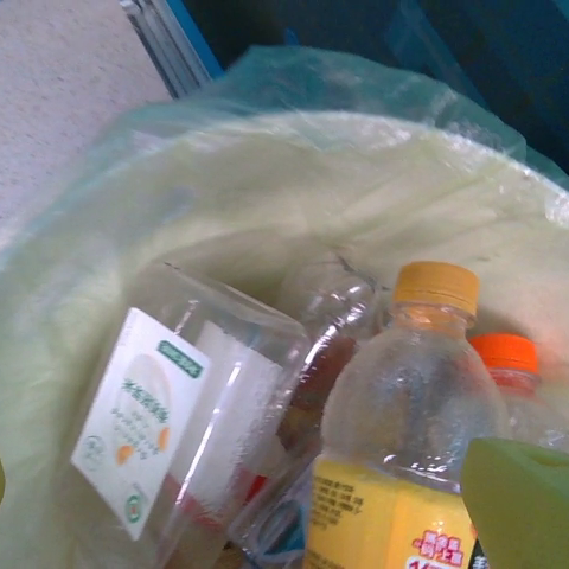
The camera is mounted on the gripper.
For a grab at the centre of this view, which way would the grab be too far relative to the orange cap seen at (426, 281), right or left? -> left
Would the NumPy slice img[:, :img.shape[1] // 2] include the orange cap seen at (426, 281)? -> no
After a horizontal flip (left swapped with right), which half of the image would the bottle seen at (415, 396) be in, left or right? -> left
Suppose the picture were reflected as in a mirror. Where would the gripper sit relative to the bottle seen at (415, 396), right or left? -> right
